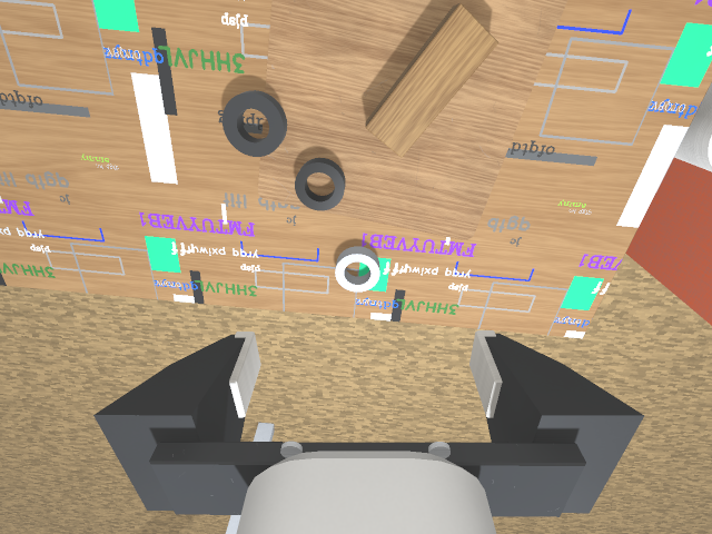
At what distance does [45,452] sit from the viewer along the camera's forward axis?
202.3 cm

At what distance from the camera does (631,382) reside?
1.609m

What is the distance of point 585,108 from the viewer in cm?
37.6

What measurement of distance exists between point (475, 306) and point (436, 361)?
1154mm

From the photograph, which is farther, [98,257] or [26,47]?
[98,257]

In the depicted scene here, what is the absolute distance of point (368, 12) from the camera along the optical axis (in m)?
0.343

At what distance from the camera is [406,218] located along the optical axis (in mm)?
441

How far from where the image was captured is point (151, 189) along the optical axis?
436 mm

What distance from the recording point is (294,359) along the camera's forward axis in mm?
1618

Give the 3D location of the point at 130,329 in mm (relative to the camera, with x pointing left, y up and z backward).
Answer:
(919, -256, -1568)

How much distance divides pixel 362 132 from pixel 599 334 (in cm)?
149.2

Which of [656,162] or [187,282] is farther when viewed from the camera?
[187,282]

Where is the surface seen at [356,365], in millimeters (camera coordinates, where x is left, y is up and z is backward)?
(-2, -415, -1621)

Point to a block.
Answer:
(431, 79)

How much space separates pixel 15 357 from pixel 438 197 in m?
2.066

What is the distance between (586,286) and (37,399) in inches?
91.00

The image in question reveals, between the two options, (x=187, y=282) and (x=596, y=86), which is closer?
(x=596, y=86)

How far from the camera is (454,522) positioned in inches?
2.81
